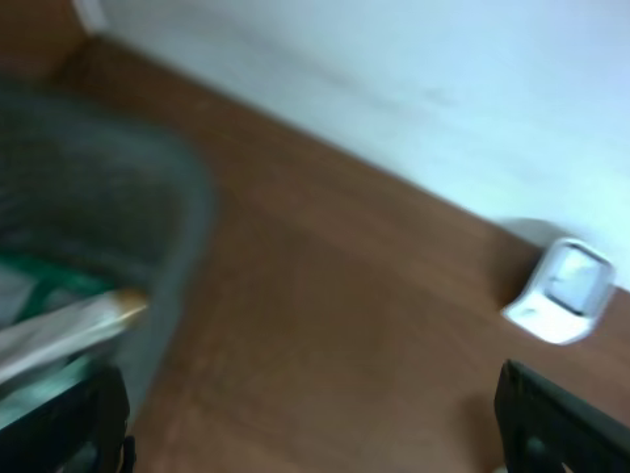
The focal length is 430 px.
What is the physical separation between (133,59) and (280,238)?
375 mm

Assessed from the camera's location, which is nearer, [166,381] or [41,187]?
[41,187]

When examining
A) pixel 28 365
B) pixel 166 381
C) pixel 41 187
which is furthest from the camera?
pixel 166 381

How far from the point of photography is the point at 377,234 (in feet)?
2.049

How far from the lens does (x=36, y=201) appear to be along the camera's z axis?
0.473 metres

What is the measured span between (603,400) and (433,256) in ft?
0.997

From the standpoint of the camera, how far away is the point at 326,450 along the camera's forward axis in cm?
50.2

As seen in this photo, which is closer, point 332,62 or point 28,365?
point 28,365

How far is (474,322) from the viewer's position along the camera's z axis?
0.598 metres

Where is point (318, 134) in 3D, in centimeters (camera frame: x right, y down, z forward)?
(0.5, -16.0, 67.0)

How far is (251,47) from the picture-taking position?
575 mm

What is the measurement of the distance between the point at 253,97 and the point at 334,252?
27.3 cm

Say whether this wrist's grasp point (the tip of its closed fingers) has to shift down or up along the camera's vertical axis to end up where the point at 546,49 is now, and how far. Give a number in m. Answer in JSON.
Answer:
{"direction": "up", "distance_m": 0.216}

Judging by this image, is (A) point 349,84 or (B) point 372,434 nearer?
(B) point 372,434

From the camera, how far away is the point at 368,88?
0.548 m

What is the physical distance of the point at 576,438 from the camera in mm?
65

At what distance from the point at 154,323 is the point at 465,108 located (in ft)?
1.371

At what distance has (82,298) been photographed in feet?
1.576

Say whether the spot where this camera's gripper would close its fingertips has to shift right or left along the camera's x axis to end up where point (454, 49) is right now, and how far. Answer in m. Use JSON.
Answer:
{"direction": "right", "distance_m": 0.150}

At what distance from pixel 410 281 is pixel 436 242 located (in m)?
0.079

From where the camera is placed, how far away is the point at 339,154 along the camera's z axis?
0.666 meters

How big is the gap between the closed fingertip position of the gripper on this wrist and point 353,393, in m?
0.469

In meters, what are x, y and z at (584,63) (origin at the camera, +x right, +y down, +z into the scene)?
(0.261, -0.167, 0.408)

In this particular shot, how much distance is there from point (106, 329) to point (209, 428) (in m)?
0.163

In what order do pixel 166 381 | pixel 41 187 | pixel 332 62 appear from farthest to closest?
pixel 332 62 > pixel 166 381 > pixel 41 187

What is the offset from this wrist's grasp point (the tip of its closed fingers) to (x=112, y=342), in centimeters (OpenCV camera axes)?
(-22.3, 8.2, 37.2)

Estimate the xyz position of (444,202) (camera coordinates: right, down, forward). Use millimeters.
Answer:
(202, -52, 667)
